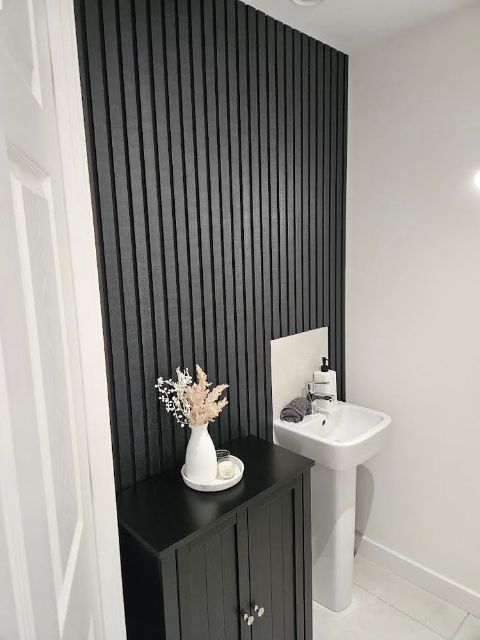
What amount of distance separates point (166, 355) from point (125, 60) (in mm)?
978

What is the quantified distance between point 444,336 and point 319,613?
1422 millimetres

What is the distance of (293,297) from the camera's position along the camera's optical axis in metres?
2.12

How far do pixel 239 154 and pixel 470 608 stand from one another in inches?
90.5

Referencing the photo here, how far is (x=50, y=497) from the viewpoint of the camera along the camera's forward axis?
65 centimetres

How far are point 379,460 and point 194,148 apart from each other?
1811 mm

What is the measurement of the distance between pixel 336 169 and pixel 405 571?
6.85 ft

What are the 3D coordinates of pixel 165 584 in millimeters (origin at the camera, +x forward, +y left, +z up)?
(1242, 207, -731)

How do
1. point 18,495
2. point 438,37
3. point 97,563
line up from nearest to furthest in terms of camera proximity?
point 18,495, point 97,563, point 438,37

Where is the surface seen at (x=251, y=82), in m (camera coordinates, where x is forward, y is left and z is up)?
(1.80, -0.05, 0.95)

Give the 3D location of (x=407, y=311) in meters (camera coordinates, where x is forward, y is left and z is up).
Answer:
(2.17, -0.81, 0.04)

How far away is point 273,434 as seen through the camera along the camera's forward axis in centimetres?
210

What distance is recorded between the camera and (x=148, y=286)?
5.09 ft

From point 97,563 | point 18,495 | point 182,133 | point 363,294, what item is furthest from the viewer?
point 363,294

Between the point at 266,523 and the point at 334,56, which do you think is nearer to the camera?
the point at 266,523

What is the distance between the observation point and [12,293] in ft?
1.69

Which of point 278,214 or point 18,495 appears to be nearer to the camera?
point 18,495

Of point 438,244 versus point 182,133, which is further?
point 438,244

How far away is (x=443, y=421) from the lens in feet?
6.97

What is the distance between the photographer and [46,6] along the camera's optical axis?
2.97 feet

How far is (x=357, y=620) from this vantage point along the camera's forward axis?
6.77 ft

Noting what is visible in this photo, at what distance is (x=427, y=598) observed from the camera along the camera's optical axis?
2.19 meters

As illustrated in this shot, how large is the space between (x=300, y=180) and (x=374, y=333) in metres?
0.86
